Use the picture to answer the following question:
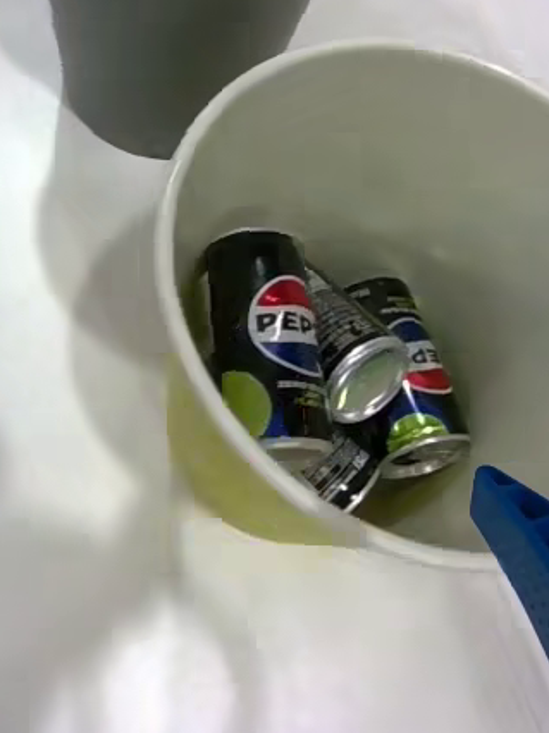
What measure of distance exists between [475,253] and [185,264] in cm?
16.1

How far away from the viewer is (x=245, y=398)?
0.28 meters

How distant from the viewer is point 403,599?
0.43 m

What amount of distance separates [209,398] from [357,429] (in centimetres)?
16.7

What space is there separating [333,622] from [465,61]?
0.32 m

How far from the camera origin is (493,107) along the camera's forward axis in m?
0.29

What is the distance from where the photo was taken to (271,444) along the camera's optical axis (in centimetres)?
27.0

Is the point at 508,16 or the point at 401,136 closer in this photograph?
the point at 401,136

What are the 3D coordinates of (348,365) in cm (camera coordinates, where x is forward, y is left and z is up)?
(31.9, -3.4, 0.1)

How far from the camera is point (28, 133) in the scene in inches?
18.50

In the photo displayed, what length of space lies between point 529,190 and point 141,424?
257mm

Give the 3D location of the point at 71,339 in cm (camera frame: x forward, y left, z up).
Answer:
(43.1, 13.2, 1.7)

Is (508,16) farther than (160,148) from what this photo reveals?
Yes

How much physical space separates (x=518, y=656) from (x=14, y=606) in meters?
0.30

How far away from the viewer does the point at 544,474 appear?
11.85 inches

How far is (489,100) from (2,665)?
1.219 ft

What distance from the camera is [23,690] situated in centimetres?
36.4

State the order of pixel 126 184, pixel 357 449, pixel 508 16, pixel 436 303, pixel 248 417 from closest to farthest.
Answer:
pixel 248 417 → pixel 357 449 → pixel 436 303 → pixel 126 184 → pixel 508 16

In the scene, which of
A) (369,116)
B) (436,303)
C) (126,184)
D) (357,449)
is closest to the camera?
(369,116)

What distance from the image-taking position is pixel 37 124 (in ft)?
1.55

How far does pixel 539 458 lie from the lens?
31.3 cm

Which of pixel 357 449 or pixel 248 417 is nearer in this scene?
pixel 248 417

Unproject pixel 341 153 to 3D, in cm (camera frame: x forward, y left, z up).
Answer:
(32.7, -3.3, 10.4)
